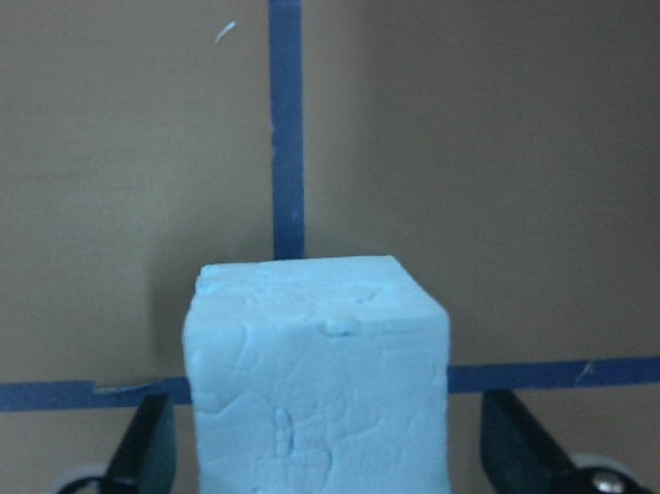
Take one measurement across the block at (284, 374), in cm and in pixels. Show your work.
Real span ≈ 5.9 cm
Edge pixels: (187, 374), (444, 374)
Span in the image = 444 - 187 = 257 px
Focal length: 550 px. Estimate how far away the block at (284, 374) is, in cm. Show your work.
Depth = focal length * real span / span in the image = 550 * 5.9 / 257 = 12.6 cm
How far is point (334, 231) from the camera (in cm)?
17.5
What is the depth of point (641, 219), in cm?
17.9
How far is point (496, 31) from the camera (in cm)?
16.7
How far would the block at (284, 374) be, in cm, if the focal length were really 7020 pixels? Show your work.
Depth = focal length * real span / span in the image = 7020 * 5.9 / 257 = 161.2 cm
